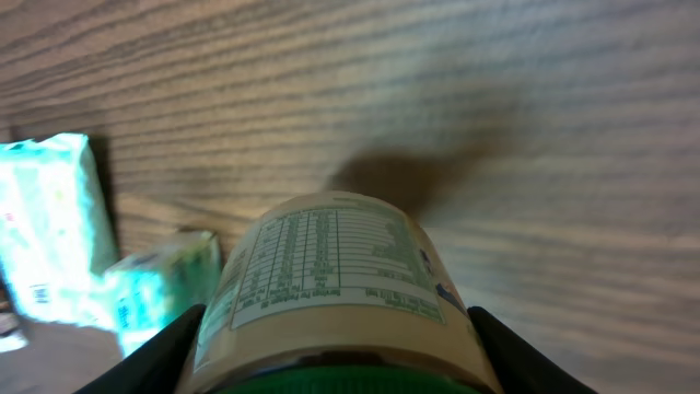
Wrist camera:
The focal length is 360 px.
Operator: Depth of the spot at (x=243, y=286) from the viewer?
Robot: Roughly 7.7 centimetres
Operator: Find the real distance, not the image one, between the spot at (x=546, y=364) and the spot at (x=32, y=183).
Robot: Roughly 23.7 centimetres
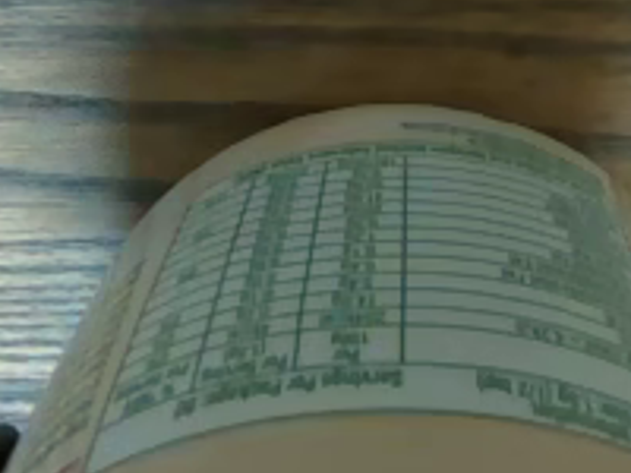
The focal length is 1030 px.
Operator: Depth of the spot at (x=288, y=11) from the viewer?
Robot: Roughly 10.3 centimetres
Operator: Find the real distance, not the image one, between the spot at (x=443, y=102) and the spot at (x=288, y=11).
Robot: Roughly 1.9 centimetres
